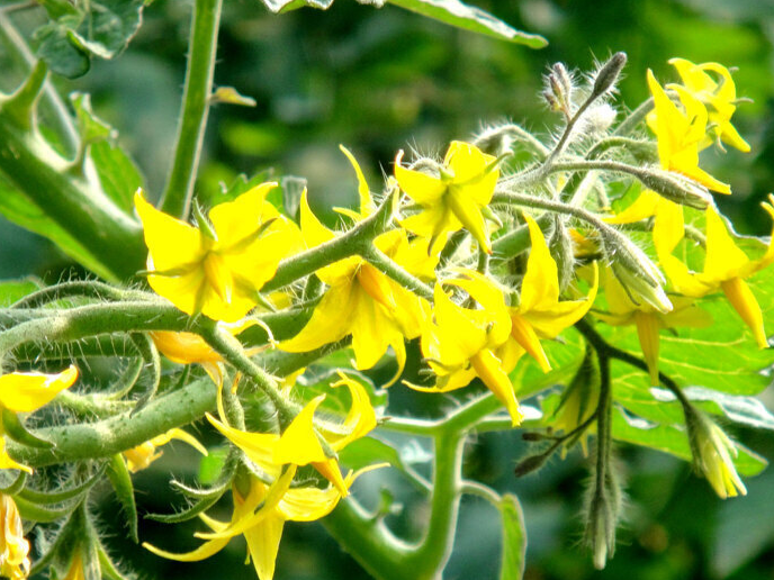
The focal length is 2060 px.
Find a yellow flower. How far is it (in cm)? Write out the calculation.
Position in the image: (365, 292)
Opposite edges: (347, 148), (362, 368)
Size in pixels = √((362 − 347)² + (368 − 148)²) = 221 px
Actual size ≈ 2.2 cm
Distance from the camera = focal length × actual size ÷ size in pixels = 2060 × 2.2 ÷ 221 = 20.5 cm
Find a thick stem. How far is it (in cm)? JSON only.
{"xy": [195, 94], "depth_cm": 27.6}
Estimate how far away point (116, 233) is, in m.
0.277
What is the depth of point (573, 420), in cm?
24.2
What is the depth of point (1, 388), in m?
0.191
